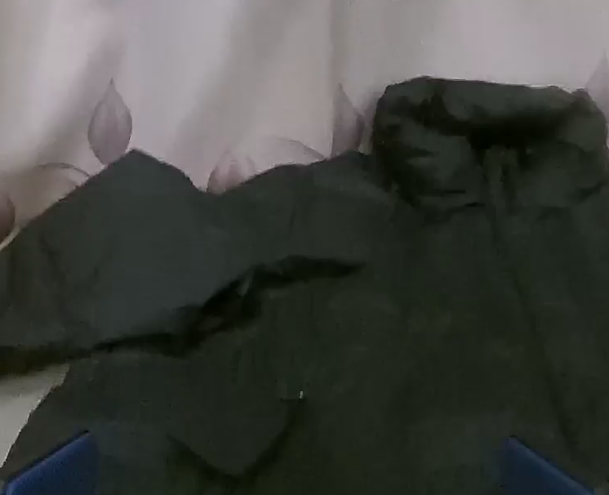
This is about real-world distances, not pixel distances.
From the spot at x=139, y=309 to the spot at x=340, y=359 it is 128 millimetres.
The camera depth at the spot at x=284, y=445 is 280 millimetres.
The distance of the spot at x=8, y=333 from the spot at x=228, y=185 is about 337 millimetres.
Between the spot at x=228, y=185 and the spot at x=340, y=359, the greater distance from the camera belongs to the spot at x=228, y=185.
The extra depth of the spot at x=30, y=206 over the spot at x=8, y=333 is 277 millimetres.
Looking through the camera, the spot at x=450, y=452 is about 262 millimetres away.
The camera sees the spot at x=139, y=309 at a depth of 363 millimetres.
